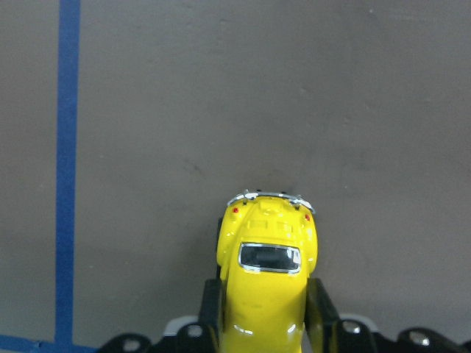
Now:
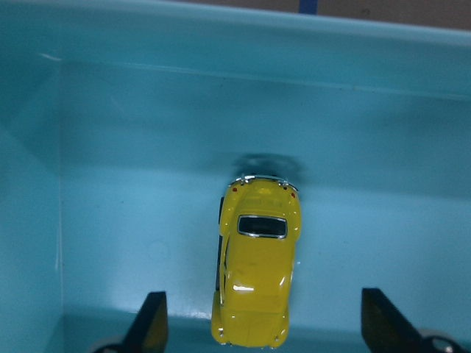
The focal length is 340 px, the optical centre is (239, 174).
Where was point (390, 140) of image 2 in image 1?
out of view
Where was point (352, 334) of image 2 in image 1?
out of view
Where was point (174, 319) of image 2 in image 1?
out of view
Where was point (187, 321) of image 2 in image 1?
out of view
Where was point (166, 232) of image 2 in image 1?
out of view
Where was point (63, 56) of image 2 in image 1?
out of view
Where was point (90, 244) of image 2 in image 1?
out of view
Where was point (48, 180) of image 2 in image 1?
out of view
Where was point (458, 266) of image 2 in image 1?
out of view
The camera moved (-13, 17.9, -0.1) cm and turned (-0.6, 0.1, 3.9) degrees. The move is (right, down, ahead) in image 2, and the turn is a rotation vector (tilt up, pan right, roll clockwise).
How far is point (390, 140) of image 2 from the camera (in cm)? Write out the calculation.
Same point in image 1: out of view, so can't triangulate
Depth ~ 20.0 cm
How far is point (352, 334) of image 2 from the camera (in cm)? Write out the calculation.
Same point in image 1: out of view, so can't triangulate
Depth ~ 22.6 cm
